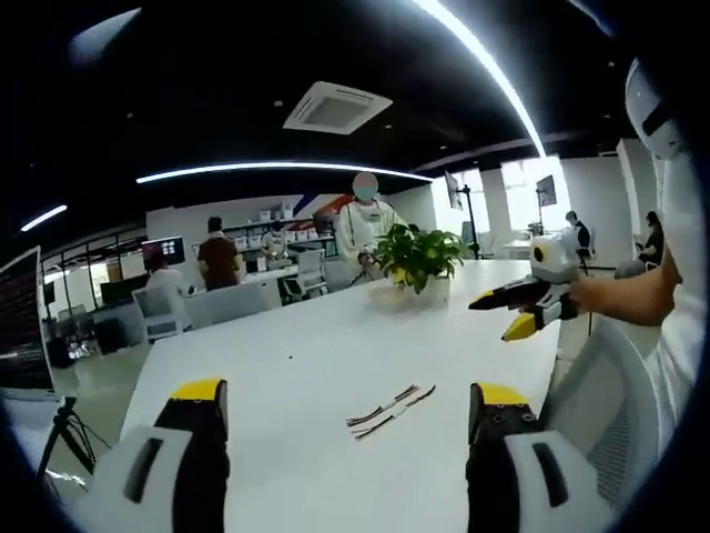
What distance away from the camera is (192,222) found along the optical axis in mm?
4496

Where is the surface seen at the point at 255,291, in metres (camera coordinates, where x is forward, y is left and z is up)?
(1.199, 0.520, -0.077)

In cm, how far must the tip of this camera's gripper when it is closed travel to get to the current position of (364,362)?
45.5

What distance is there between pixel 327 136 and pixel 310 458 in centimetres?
403.4

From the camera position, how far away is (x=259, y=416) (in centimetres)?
36.5

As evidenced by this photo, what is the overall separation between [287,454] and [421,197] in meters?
6.67

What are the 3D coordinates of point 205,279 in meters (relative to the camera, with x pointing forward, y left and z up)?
(2.253, 1.623, -0.022)

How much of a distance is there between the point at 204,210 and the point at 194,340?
16.934ft

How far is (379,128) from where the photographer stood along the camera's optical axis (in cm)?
326.6

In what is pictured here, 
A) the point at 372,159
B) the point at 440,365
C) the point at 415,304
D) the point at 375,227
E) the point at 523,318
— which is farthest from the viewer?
the point at 372,159

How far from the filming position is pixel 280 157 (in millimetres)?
3805

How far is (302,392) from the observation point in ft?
1.46

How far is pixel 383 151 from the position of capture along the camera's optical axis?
4.31 meters

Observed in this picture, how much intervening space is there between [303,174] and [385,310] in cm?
526.0

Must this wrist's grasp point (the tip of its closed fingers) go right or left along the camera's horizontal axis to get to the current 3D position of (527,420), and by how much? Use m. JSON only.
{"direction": "right", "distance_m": 0.072}

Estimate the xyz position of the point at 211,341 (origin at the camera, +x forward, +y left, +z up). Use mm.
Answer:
(788, 557, -255)

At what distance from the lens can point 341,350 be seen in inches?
25.06

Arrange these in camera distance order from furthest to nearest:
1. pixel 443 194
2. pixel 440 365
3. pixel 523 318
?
pixel 443 194 → pixel 440 365 → pixel 523 318

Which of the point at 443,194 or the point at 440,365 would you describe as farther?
the point at 443,194

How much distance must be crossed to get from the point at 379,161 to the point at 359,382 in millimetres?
5317

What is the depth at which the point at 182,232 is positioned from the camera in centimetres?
432.8

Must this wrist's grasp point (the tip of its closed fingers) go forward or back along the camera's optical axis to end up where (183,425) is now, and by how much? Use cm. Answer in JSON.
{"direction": "back", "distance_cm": 6.8}

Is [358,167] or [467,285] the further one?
[358,167]

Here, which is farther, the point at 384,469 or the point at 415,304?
the point at 415,304

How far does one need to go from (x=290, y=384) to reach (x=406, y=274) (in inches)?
22.11

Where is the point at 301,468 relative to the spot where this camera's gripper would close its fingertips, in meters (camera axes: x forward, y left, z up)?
(0.120, 0.068, -0.220)

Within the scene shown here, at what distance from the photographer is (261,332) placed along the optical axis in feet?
2.81
